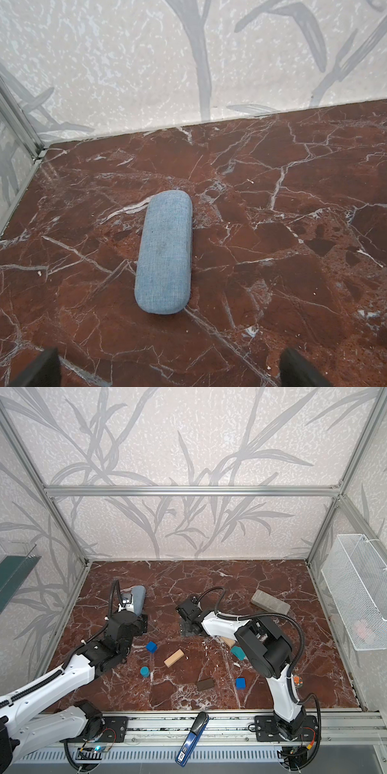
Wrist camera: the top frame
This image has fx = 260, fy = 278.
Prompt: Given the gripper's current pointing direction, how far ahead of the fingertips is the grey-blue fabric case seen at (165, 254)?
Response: 17.9cm

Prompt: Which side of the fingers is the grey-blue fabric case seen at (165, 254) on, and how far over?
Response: left: 0.6cm

